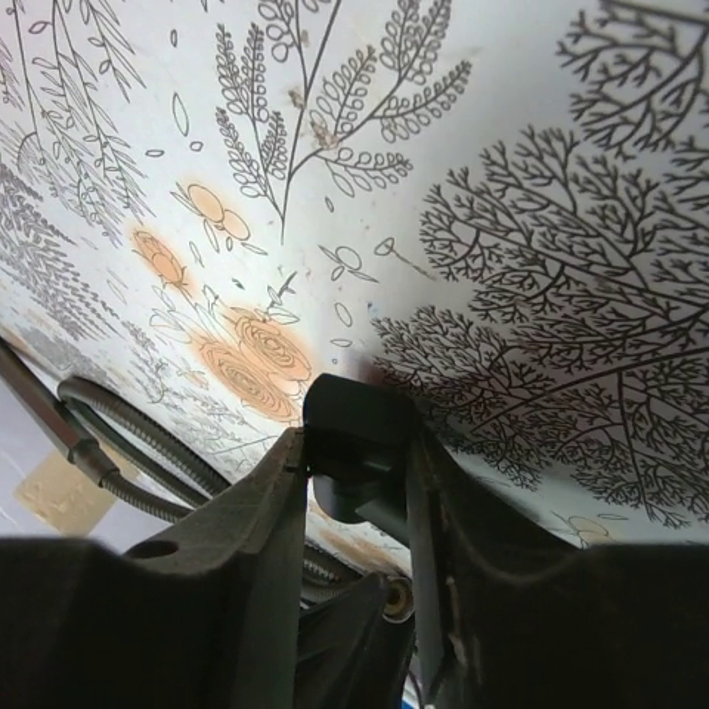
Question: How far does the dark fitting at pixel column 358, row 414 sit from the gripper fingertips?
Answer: 1.6 centimetres.

